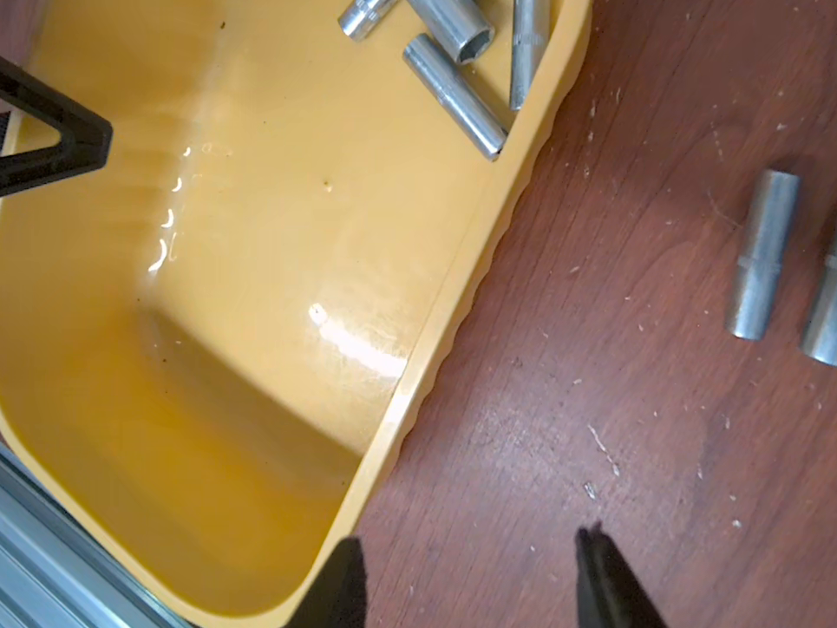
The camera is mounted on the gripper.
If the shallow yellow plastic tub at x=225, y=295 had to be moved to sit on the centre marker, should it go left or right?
Right.
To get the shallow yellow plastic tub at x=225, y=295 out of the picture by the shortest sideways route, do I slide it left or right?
Left.
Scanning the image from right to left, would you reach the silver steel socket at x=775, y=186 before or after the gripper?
Before.
